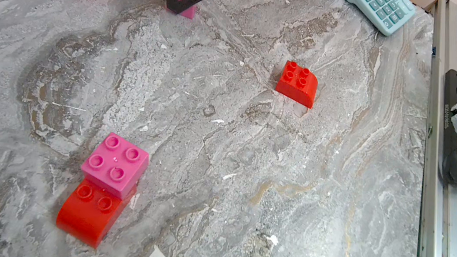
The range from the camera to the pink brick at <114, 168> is 19.9 cm.
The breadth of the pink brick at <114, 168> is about 3.5 cm.
